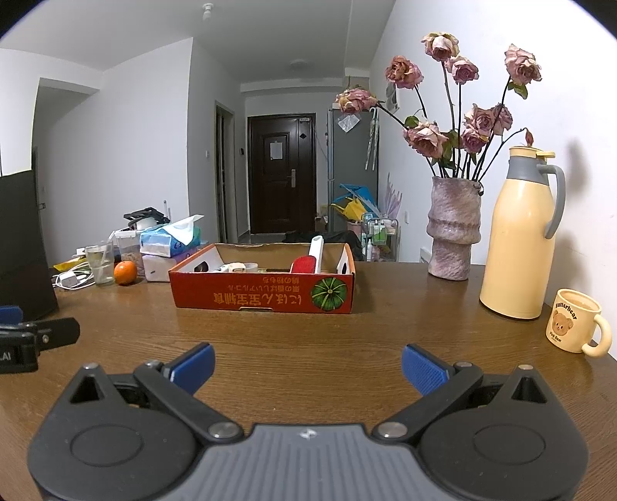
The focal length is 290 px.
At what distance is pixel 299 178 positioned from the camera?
4.743 metres

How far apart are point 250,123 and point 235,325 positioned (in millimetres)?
4925

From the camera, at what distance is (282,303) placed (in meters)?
0.480

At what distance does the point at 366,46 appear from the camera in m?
2.409

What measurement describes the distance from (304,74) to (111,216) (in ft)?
11.503

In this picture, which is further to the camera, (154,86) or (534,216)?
(154,86)

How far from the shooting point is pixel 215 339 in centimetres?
40.1

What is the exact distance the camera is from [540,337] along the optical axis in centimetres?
36.6

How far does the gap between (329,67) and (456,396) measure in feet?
15.107

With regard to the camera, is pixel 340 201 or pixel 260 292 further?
pixel 340 201

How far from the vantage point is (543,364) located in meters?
0.298

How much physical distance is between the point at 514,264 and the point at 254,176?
4858mm

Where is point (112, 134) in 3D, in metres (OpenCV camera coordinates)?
(-2.281, -1.666, 2.430)

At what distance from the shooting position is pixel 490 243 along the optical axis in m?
0.479

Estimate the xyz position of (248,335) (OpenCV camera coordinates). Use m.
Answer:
(-0.092, 0.085, 0.418)

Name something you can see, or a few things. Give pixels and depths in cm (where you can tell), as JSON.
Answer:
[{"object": "bear mug", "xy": [575, 320]}, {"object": "red cardboard box", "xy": [266, 295], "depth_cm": 47.7}, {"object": "flower vase", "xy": [455, 227], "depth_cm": 58.2}, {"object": "yellow thermos", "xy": [521, 235], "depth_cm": 39.6}, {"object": "red-and-white lint brush", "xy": [307, 264], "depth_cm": 55.3}]

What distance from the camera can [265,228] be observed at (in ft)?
16.551

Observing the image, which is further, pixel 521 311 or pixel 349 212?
pixel 349 212
